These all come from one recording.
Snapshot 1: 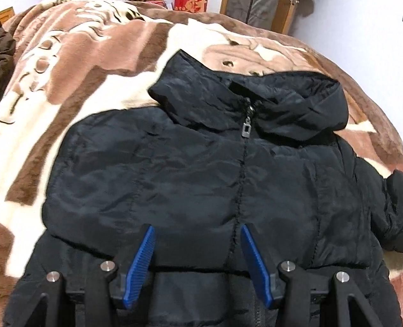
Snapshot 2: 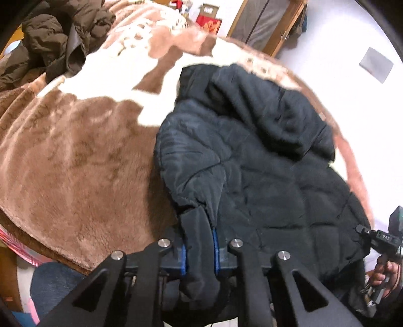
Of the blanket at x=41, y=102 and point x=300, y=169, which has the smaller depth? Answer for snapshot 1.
I'd say point x=300, y=169.
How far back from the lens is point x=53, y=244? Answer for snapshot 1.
It's roughly 5.4 inches from the lens.
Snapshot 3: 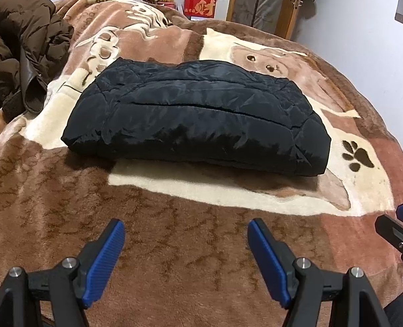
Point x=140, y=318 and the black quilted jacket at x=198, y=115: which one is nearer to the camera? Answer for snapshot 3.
Point x=140, y=318 is closer.
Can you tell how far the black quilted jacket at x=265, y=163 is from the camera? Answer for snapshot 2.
Close to 9.5 inches.
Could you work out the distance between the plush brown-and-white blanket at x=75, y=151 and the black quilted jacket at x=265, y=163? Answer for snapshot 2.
About 11.7 inches.
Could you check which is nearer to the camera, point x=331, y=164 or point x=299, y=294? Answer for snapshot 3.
It looks like point x=299, y=294 is nearer.
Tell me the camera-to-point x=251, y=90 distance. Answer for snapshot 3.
I'd estimate 13.8 inches.
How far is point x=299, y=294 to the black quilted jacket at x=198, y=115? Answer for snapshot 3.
Roughly 11.1 inches.
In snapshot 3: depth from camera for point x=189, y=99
Estimated at 12.5 inches.
